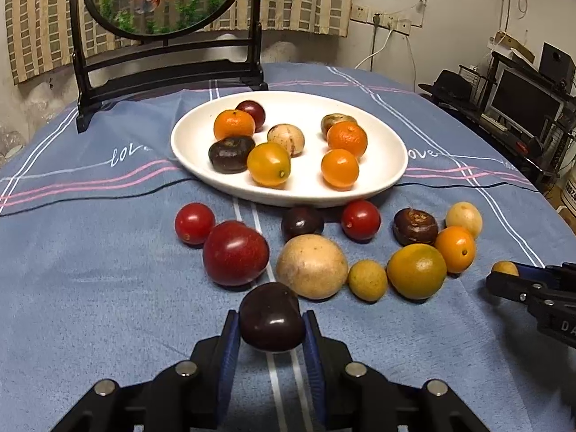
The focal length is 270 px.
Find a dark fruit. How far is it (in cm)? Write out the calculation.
Position in the image: (270, 318)
Edge pixels: (239, 326), (299, 310)
Span in pixels = sqrt((299 - 239)**2 + (326 - 310)**2) = 62 px
Physical span ~ 2.6 cm
Distance = focal length * physical span / span in pixels = 270 * 2.6 / 62 = 11.3 cm
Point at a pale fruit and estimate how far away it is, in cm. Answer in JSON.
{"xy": [463, 213], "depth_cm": 20.2}
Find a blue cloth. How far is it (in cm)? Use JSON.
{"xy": [65, 291], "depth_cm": 16.1}
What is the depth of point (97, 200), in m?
0.226
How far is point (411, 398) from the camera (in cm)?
6.5
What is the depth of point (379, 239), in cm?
21.5
